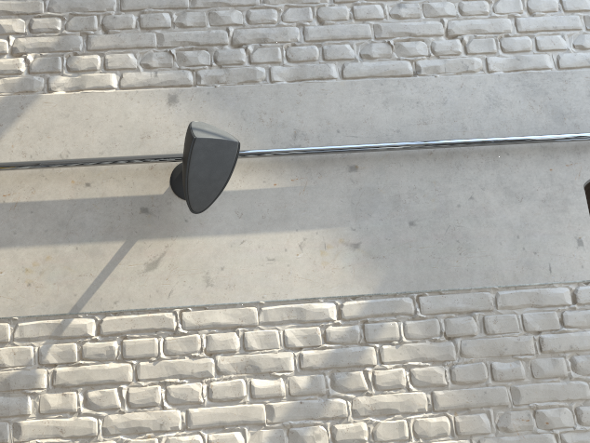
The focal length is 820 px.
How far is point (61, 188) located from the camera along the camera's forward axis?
2.81 metres

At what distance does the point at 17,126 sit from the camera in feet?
9.28

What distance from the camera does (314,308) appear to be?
2.84 meters

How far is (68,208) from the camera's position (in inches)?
110

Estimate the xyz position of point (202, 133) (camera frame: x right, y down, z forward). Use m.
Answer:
(-0.29, -0.28, 2.58)

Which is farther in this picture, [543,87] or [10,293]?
[543,87]

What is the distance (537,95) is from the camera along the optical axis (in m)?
3.09

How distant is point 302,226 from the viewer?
2.89 m

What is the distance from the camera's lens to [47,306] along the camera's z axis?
107 inches

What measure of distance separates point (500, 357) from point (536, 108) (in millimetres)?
911

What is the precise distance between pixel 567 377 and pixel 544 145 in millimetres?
803

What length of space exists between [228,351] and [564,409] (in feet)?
3.68

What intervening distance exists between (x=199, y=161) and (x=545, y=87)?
4.50 feet

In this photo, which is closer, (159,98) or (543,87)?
(159,98)

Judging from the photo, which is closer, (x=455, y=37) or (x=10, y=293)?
(x=10, y=293)

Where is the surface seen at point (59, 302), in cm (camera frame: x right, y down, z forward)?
(-78, 27, 273)

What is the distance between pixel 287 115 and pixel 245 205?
14.3 inches

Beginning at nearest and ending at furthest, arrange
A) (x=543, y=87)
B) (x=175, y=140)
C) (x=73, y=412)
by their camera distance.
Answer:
1. (x=73, y=412)
2. (x=175, y=140)
3. (x=543, y=87)

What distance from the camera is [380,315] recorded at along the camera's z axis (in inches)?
113

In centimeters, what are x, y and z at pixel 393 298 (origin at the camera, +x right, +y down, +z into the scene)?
(33, 26, 288)

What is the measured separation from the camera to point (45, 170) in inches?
111

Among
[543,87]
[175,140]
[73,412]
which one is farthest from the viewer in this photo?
[543,87]

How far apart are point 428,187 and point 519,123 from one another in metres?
0.43
